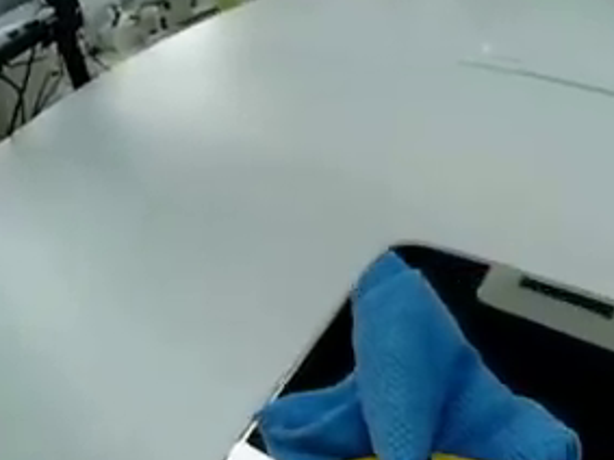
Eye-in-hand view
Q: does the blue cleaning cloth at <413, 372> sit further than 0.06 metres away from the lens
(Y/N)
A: Y
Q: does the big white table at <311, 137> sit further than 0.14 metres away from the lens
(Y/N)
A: Y
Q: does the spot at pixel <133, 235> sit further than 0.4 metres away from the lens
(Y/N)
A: N
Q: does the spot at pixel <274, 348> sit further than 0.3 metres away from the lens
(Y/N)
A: N
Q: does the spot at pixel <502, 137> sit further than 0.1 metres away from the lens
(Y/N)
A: Y
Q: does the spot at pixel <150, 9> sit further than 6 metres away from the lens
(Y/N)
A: N
